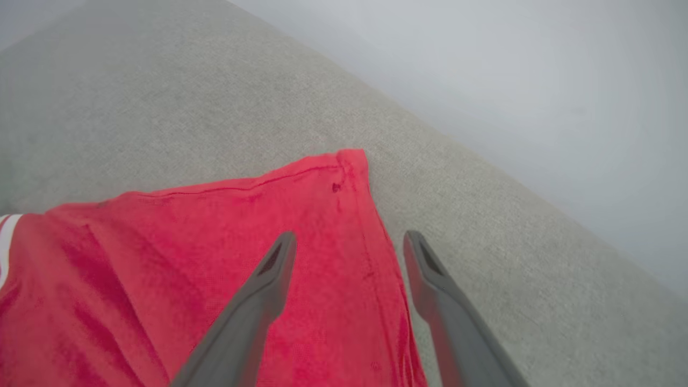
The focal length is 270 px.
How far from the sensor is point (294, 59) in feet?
1.036

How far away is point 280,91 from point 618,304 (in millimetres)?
369

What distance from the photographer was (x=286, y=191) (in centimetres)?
23.5

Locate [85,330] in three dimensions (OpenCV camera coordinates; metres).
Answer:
(-0.174, 0.092, 0.171)

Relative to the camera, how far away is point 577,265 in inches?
8.89

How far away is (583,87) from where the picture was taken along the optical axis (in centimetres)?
27.9

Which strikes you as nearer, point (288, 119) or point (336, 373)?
point (336, 373)

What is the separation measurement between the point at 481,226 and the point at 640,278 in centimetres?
15.5

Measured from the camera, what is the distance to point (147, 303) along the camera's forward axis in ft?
0.576

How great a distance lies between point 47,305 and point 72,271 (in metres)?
0.026

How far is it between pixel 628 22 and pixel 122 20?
22.15 inches

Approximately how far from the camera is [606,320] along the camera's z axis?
0.207 metres

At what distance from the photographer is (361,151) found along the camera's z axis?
0.254 metres

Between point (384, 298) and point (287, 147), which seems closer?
point (384, 298)

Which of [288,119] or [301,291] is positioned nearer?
[301,291]

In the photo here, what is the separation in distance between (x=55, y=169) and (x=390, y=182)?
308 millimetres

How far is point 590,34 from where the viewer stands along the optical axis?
0.245 m

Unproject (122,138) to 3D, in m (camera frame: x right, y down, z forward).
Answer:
(-0.212, -0.052, 0.249)

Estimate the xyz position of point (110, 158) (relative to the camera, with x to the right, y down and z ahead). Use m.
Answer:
(-0.215, -0.032, 0.240)

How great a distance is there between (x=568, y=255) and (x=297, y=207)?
24.0cm

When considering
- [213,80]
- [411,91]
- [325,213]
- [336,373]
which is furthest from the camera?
[411,91]

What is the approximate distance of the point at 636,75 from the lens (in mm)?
244

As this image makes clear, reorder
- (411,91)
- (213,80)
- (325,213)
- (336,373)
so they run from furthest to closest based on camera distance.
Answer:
(411,91)
(213,80)
(325,213)
(336,373)
